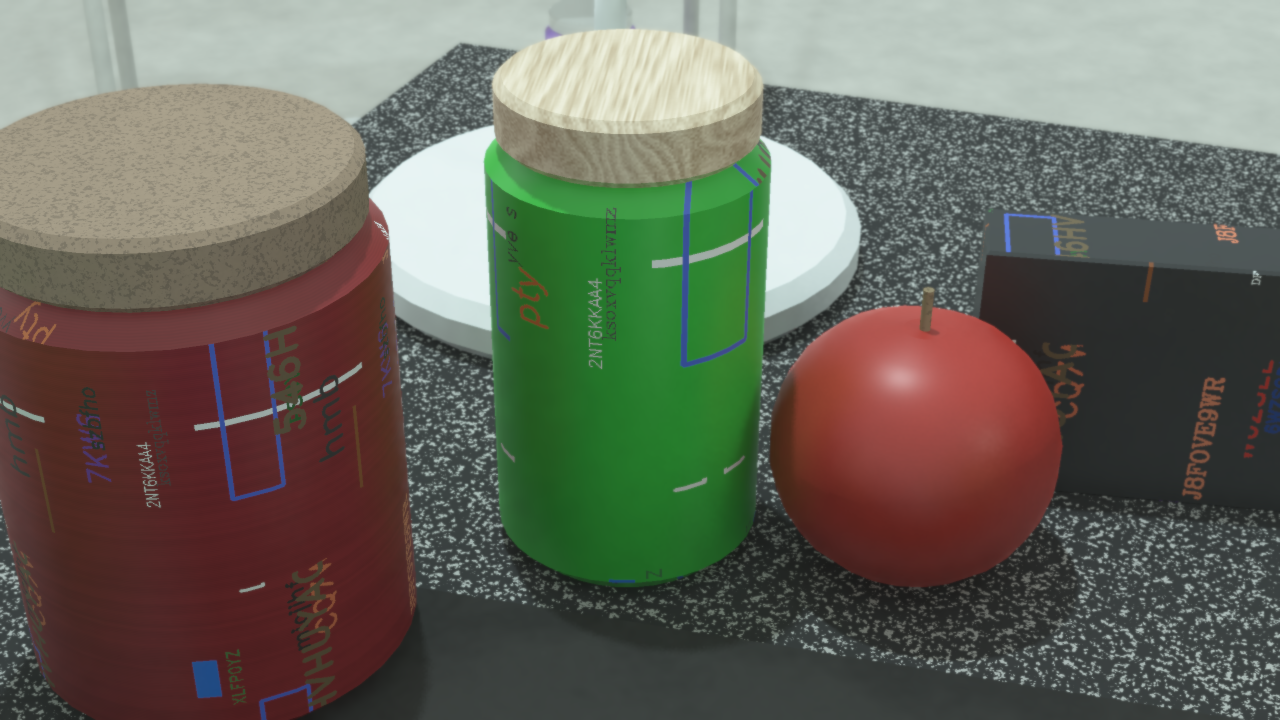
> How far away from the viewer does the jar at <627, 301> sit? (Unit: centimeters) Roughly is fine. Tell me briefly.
Depth: 37 centimeters.
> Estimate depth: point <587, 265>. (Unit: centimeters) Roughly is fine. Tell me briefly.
Roughly 37 centimeters from the viewpoint.
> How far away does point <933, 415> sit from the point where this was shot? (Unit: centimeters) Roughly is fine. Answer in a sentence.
It's about 38 centimeters away.
